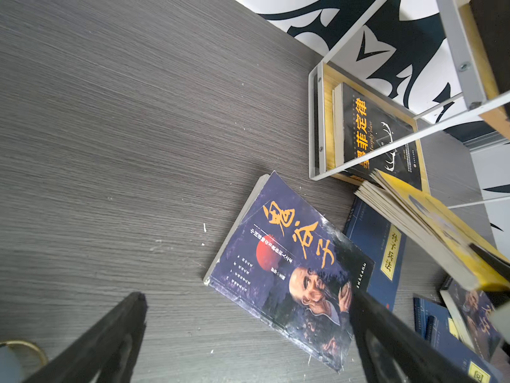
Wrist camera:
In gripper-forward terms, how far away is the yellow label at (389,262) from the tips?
about 21.1 centimeters
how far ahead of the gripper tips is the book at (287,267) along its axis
about 13.4 centimeters
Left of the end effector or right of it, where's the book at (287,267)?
right
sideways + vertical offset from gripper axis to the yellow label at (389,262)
right 24.9 centimeters, down 19.2 centimeters
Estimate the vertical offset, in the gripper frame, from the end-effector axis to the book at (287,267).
down 12.1 centimeters
